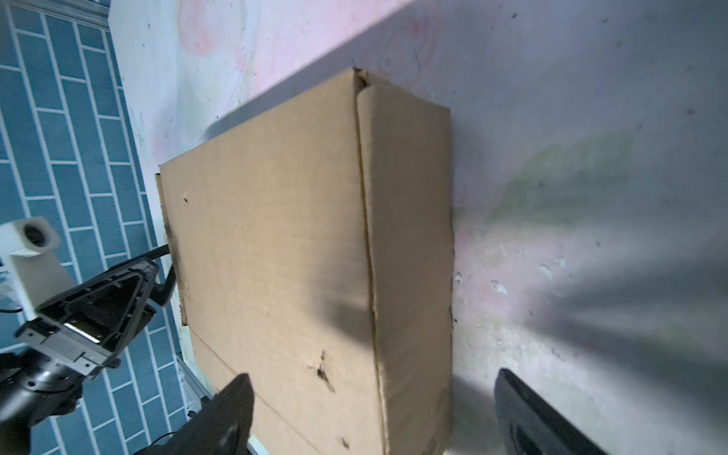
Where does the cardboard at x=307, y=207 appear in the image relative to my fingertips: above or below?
above
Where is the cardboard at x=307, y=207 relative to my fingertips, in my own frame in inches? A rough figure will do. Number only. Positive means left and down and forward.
(1, -2, 1)
